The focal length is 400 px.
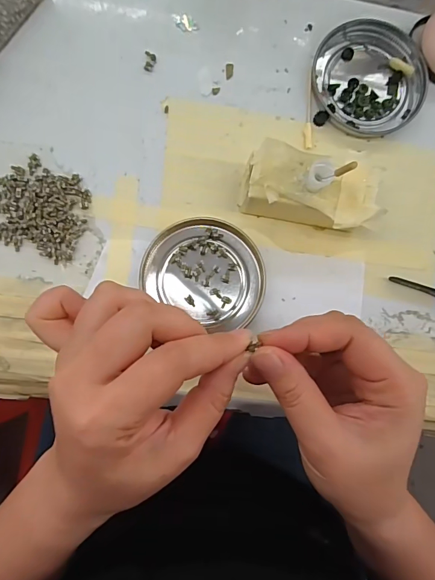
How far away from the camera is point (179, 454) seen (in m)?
0.181

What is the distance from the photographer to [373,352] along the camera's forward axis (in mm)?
184

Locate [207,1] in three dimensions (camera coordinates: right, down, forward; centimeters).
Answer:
(-0.7, -20.0, 29.4)

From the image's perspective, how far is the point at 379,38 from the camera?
0.294m

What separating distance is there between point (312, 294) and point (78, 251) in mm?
158

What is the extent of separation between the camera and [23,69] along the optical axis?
0.912ft

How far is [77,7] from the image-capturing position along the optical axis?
0.288 metres

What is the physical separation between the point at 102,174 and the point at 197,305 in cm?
10.8

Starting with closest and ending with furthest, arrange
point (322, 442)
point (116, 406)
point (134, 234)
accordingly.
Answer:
1. point (116, 406)
2. point (322, 442)
3. point (134, 234)

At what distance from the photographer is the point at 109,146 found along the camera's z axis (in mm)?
277

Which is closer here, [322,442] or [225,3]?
[322,442]

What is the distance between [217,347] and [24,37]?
0.254 m

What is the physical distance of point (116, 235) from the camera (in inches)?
10.60

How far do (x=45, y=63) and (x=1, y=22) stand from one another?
1.25 inches

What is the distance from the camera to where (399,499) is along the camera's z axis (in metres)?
0.204

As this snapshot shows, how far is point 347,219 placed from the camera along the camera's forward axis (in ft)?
0.796

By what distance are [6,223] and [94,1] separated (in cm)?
16.5

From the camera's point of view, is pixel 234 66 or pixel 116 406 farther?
pixel 234 66

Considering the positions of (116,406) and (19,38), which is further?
(19,38)

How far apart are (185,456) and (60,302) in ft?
0.306

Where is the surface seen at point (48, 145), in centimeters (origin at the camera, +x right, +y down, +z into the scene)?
(-11.2, -9.5, 27.4)

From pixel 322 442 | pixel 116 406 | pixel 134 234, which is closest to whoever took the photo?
pixel 116 406

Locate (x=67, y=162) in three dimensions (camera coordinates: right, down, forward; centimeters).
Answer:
(-10.0, -8.4, 27.4)
